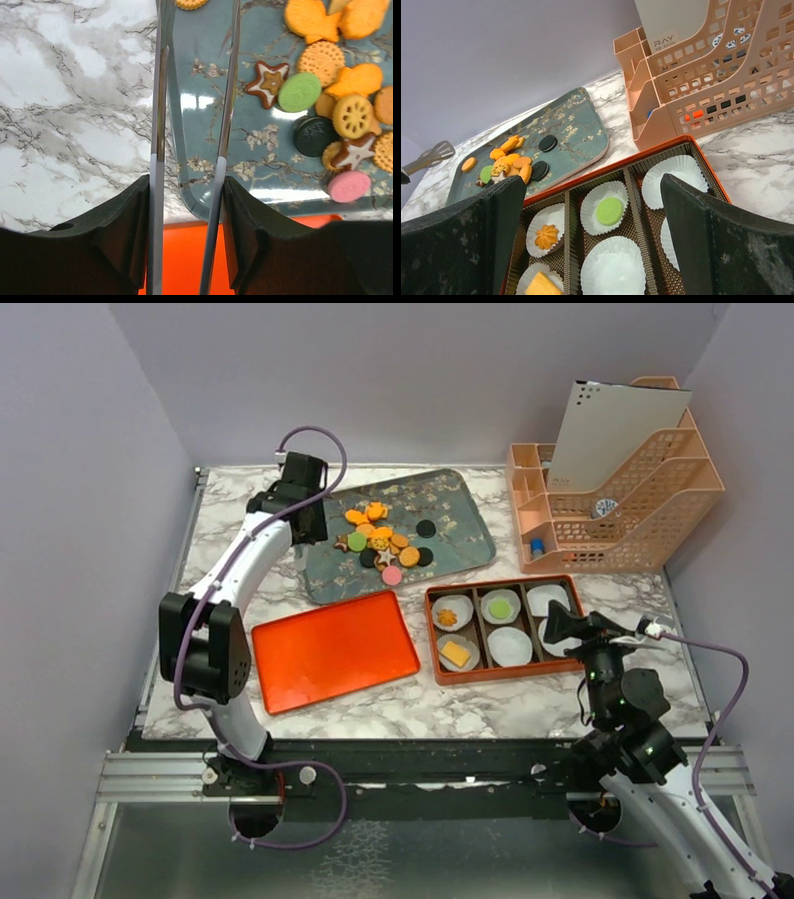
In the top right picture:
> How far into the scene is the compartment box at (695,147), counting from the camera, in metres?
Approximately 0.323 metres.
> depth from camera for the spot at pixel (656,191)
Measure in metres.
Around 0.355 metres.
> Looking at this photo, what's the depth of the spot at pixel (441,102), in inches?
That's 30.2 inches.
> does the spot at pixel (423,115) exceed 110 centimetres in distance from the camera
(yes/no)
No
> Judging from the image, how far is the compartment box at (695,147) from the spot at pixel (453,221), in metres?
Looks like 0.303 metres.
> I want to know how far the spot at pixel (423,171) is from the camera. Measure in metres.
Its depth is about 0.877 metres.
